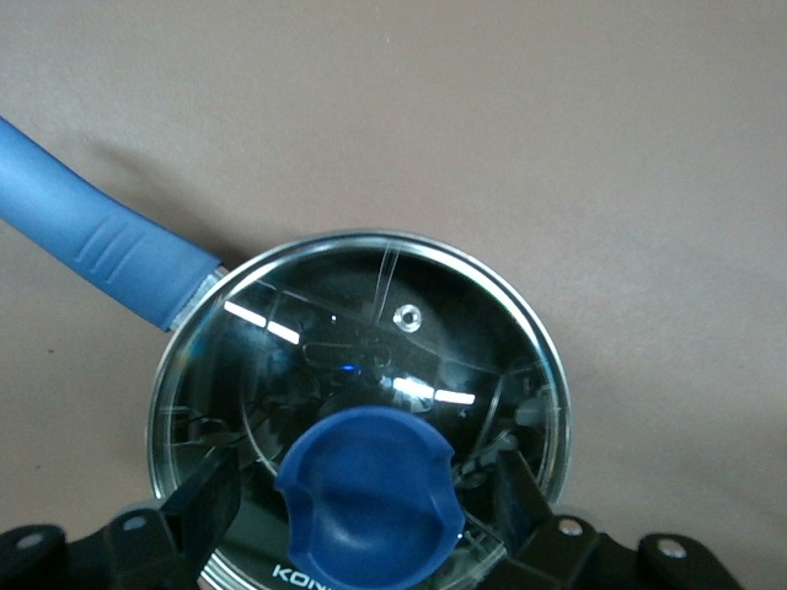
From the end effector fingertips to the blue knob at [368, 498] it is 0.5 in.
